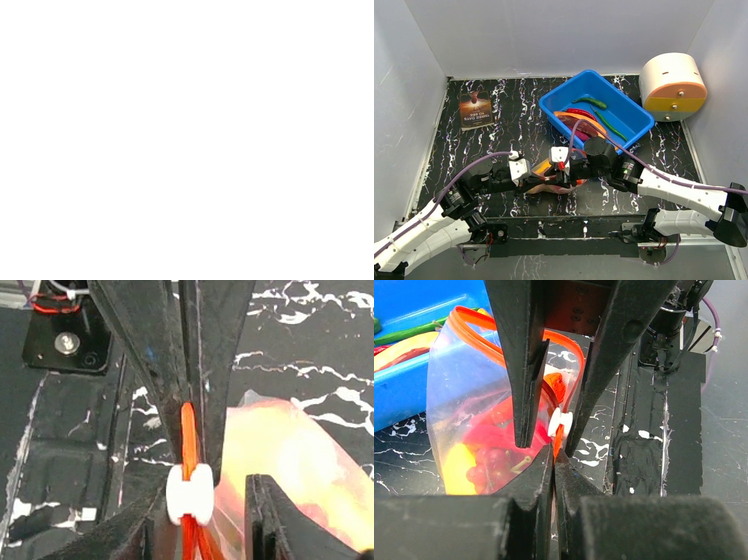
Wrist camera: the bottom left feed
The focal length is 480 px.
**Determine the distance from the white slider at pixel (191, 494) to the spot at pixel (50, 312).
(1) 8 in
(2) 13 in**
(2) 13 in

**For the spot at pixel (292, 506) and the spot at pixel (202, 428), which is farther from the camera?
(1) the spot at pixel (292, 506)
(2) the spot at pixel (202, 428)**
(2) the spot at pixel (202, 428)

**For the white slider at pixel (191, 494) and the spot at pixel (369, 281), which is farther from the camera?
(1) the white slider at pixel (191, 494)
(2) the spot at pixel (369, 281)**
(2) the spot at pixel (369, 281)

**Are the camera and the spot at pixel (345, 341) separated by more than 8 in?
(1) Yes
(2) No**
(1) Yes

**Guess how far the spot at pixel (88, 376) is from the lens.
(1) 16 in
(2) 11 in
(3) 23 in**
(1) 16 in

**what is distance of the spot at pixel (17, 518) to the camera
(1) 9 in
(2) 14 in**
(2) 14 in

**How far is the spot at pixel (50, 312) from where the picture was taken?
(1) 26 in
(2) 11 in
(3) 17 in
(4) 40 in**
(3) 17 in

